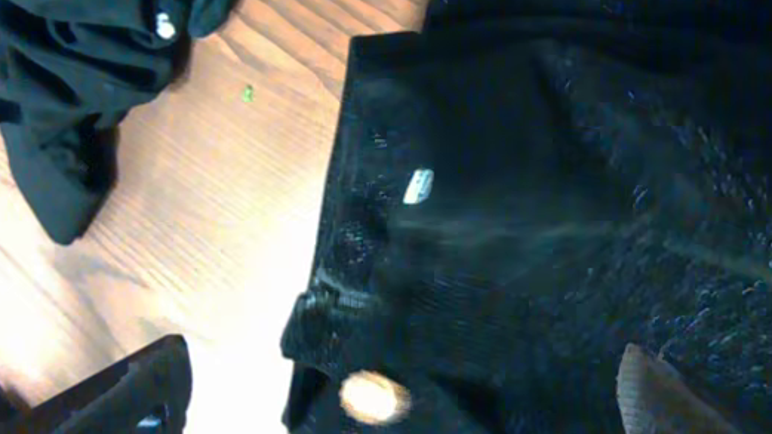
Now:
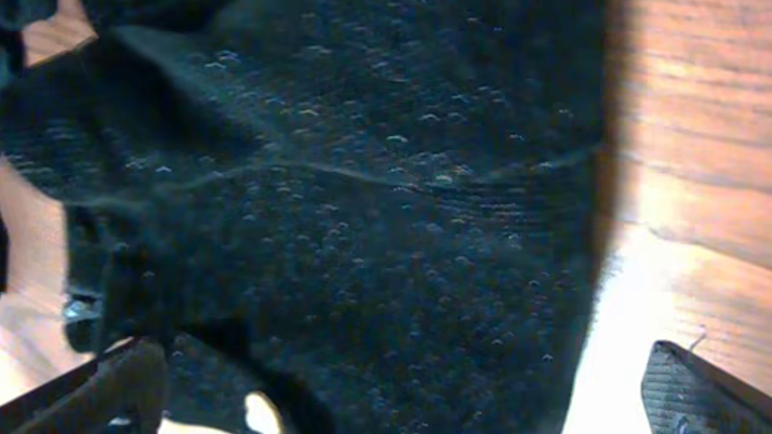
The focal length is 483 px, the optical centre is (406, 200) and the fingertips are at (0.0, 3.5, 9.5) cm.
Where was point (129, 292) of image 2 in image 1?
[391, 323]
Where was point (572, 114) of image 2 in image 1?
out of view
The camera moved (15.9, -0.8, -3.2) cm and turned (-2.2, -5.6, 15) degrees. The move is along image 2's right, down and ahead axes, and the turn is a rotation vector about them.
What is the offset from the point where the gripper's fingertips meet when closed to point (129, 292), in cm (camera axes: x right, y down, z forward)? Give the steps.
In image 1: (391, 323)
Lens distortion: small
Without the rotation = (391, 323) rotated by (2.2, 5.6, -15) degrees = (468, 298)
Disparity in x = 468 − 129 = 339 px
Pixels from centre = 468 − 406 = 62 px
Depth = (focal length × move right − pixels from centre × move ahead) ÷ disparity = (483 × 15.9 − 62 × (-3.2)) ÷ 339 = (7679.7 − (-198.4)) ÷ 339 = 7878.1 ÷ 339 = 23.2 cm
Right of the camera = (x − centre x) × depth ÷ focal length = (129 − 406) × 23.2 ÷ 483 = -13.3 cm
Down from the camera = (y − centre y) × depth ÷ focal length = (292 − 200) × 23.2 ÷ 483 = 4.4 cm
Offset = (right, down, depth) − fingertips = (-13.3, 4.4, 23.2) − (0.0, 3.5, 9.5) = (-13.3, 0.9, 13.7) cm
Between the fingers? no
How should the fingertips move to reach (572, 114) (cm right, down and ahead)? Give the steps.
In image 1: out of view, so can't triangulate
Estimated depth ≈ 17.0 cm
Right of the camera = (x − centre x) × depth ÷ focal length = (572 − 406) × 17.0 ÷ 483 = 5.8 cm
Down from the camera = (y − centre y) × depth ÷ focal length = (114 − 200) × 17.0 ÷ 483 = -3.0 cm
Offset = (right, down, depth) − fingertips = (5.8, -3.0, 17.0) − (0.0, 3.5, 9.5) = (5.8, -6.5, 7.5) cm
Between the fingers? no
